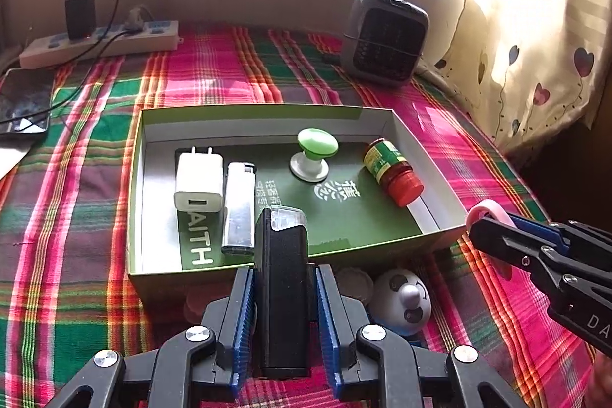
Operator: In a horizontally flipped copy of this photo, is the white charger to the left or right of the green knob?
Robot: right
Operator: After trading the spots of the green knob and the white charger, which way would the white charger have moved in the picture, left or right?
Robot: right
